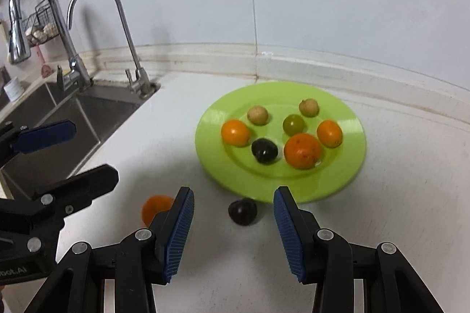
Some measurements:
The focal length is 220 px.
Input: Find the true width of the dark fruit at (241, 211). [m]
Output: I'd put it at 0.03 metres.
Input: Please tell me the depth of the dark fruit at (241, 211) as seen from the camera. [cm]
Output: Estimated at 19 centimetres.
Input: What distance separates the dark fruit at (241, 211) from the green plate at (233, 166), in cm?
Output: They're about 6 centimetres apart.
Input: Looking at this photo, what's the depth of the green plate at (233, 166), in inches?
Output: Around 10 inches.
